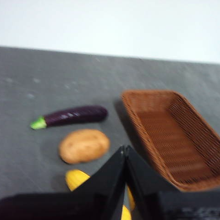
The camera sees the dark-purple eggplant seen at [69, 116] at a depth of 18 in.
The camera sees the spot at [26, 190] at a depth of 14 in.
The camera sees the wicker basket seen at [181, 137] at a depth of 21 in.
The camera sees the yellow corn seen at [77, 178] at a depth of 14 in.
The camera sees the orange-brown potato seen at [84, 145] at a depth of 15 in.
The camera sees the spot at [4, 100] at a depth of 20 in.
